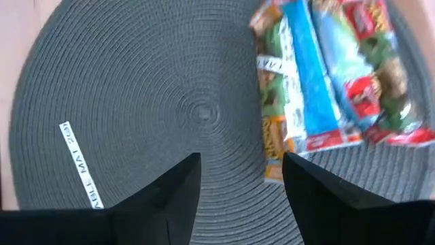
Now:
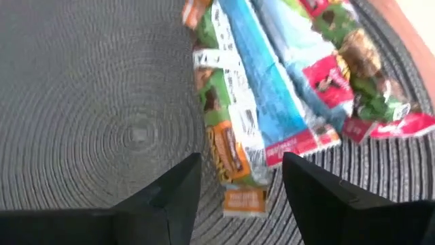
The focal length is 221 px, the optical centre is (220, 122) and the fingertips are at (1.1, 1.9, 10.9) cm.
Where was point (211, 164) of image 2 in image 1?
[260, 143]
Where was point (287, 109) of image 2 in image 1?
[326, 112]
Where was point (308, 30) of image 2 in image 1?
[355, 52]
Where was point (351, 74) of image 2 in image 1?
[381, 93]
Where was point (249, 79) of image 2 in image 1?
[302, 85]
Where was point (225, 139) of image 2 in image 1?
[279, 128]
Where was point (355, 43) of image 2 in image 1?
[389, 69]
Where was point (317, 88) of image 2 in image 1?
[352, 100]
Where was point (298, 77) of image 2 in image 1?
[339, 89]
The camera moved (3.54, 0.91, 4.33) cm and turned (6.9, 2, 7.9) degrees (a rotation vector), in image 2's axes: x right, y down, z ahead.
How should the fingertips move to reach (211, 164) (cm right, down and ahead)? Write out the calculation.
Match in image 1: (260, 143)
Lens distortion: small
Corrected for the turn = (260, 143) rotated by (-6.9, -2, -7.9) degrees = (257, 165)
Shift in x = 257 − 211 = 46 px
Pixels from centre = 257 − 220 = 37 px
Depth = (focal length × move right − pixels from centre × move ahead) ÷ shift = (221 × 3.54 − 37 × 4.33) ÷ 46 = (782.34 − 160.21) ÷ 46 = 622.13 ÷ 46 = 13.5 cm
Right of the camera = (x − centre x) × depth ÷ focal length = (211 − 220) × 13.5 ÷ 221 = -0.5 cm
Down from the camera = (y − centre y) × depth ÷ focal length = (164 − 122) × 13.5 ÷ 221 = 2.6 cm
Offset = (right, down, depth) − fingertips = (-0.5, 2.6, 13.5) − (1.1, 1.9, 10.9) = (-1.6, 0.7, 2.6) cm
If I closed now, would that point be between the fingertips? no
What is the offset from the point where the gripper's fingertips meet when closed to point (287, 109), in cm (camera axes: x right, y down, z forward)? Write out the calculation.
Match in image 1: (326, 112)
Lens distortion: small
Corrected for the turn = (326, 112) rotated by (-6.9, -2, -7.9) degrees = (316, 125)
Shift in x = 316 − 287 = 29 px
Pixels from centre = 316 − 220 = 96 px
Depth = (focal length × move right − pixels from centre × move ahead) ÷ shift = (221 × 3.54 − 96 × 4.33) ÷ 29 = (782.34 − 415.68) ÷ 29 = 366.66 ÷ 29 = 12.6 cm
Right of the camera = (x − centre x) × depth ÷ focal length = (287 − 220) × 12.6 ÷ 221 = 3.8 cm
Down from the camera = (y − centre y) × depth ÷ focal length = (109 − 122) × 12.6 ÷ 221 = -0.7 cm
Offset = (right, down, depth) − fingertips = (3.8, -0.7, 12.6) − (1.1, 1.9, 10.9) = (2.7, -2.6, 1.7) cm
If I closed now, would that point be between the fingertips? no
